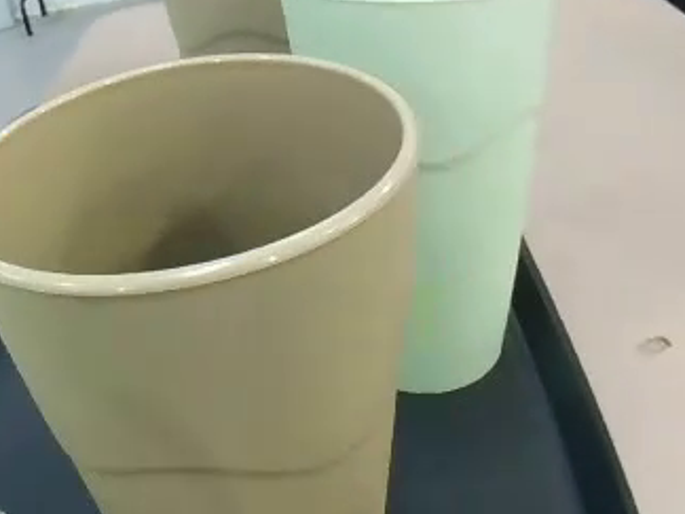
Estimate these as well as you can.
Which is at less depth: the spot at pixel (142, 455) or the spot at pixel (466, 157)?
The spot at pixel (142, 455)
Does the spot at pixel (316, 250) fall at a range of less than 0.2 m from the camera? Reply YES or NO.
YES
Please determine whether the spot at pixel (290, 267) is closer to the camera than the spot at pixel (413, 47). Reply YES or NO.
YES
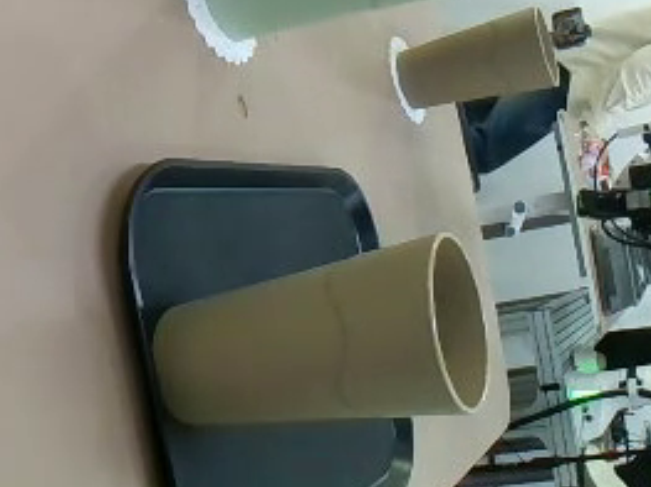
Which is at less depth: the spot at pixel (372, 379) or the spot at pixel (315, 147)?
The spot at pixel (372, 379)
Does the spot at pixel (365, 480) fall at a range of less than 1 m from the camera? Reply YES or NO.
YES
Please determine whether the spot at pixel (90, 102) is closer to the camera than the spot at pixel (389, 320). Reply YES or NO.
NO
